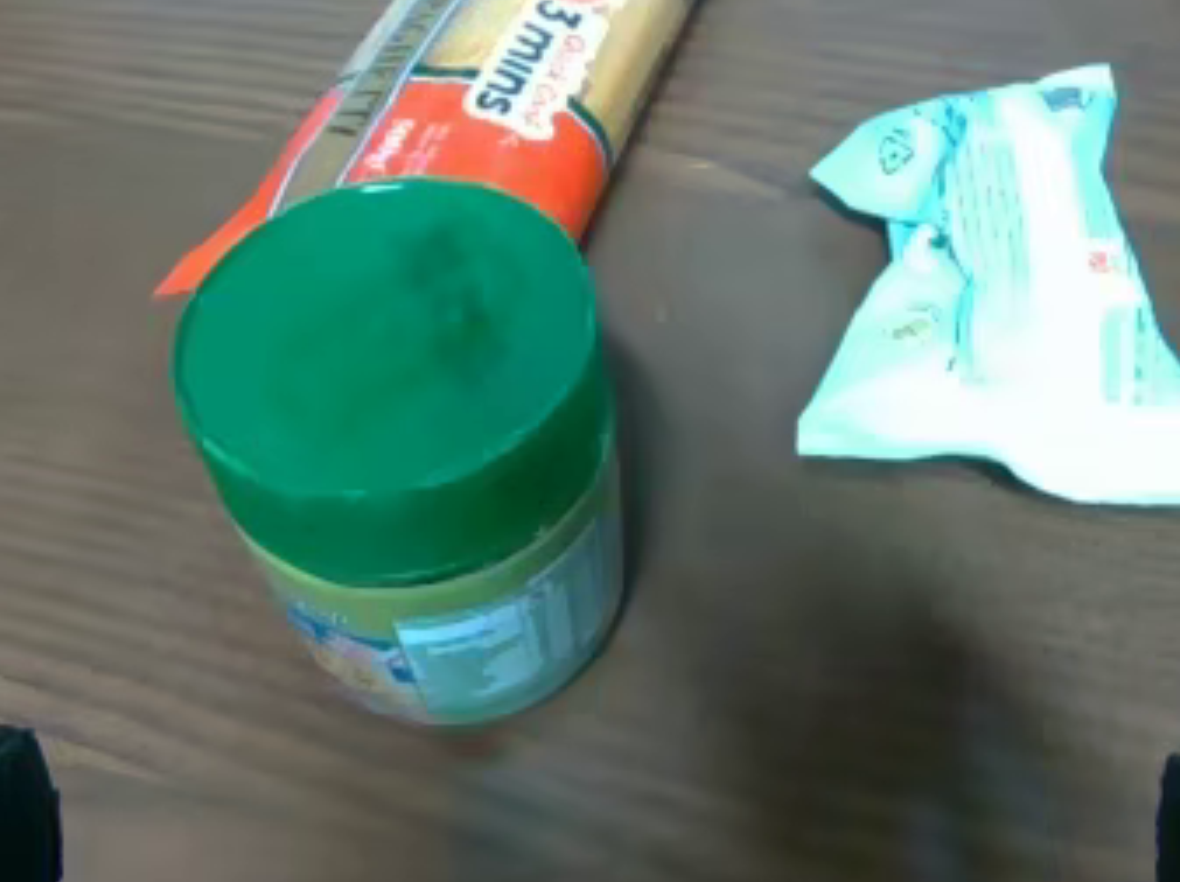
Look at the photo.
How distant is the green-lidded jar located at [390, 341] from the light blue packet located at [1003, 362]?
Roughly 4.8 inches.
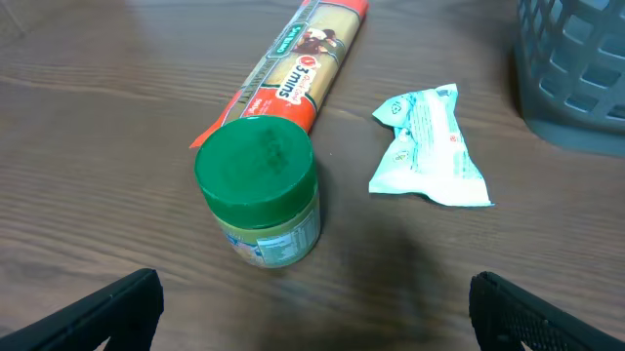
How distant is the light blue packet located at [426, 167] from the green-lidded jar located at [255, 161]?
Roughly 4.8 inches.
